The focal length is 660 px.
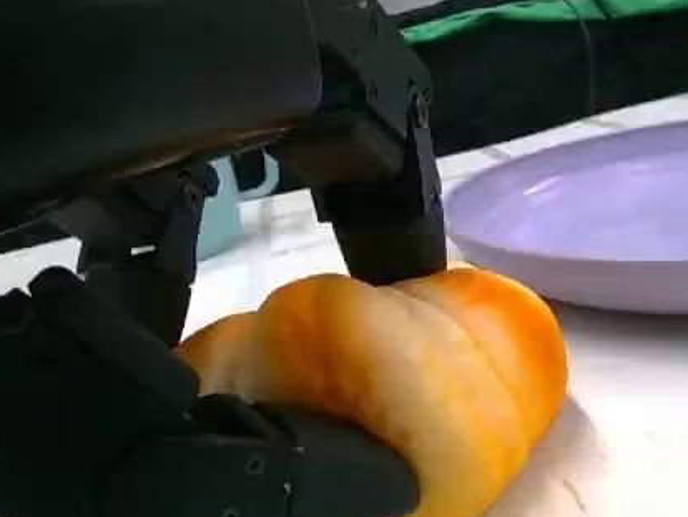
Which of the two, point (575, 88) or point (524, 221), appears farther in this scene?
point (575, 88)

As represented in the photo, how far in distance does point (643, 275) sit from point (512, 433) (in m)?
0.073

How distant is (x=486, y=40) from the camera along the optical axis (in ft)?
2.845

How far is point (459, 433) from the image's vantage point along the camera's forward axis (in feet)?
0.385

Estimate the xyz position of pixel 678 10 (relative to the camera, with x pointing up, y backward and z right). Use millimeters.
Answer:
(320, -860, 431)

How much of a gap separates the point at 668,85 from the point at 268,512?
959 millimetres

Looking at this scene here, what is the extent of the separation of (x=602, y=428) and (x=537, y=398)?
0.096 feet

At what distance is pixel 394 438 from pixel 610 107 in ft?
2.930

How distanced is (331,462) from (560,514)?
0.059m

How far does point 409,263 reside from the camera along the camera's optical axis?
0.151 m

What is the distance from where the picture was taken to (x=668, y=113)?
1.725ft

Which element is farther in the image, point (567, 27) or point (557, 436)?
point (567, 27)

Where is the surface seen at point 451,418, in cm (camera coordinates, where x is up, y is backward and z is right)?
(-2.9, -11.7, 1.9)

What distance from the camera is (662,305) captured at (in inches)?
7.06

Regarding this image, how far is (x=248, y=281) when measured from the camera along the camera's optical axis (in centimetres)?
34.3

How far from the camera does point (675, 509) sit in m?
0.127

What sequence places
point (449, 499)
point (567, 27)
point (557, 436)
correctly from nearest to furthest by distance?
point (449, 499) → point (557, 436) → point (567, 27)

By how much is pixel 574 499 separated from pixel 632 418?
0.033 m

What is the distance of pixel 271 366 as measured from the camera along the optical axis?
0.394ft

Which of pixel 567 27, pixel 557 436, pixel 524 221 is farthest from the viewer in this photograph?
pixel 567 27

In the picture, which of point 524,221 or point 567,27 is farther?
point 567,27

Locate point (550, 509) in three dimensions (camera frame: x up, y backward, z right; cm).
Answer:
(-5.3, -13.4, 4.3)

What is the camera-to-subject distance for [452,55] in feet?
2.861
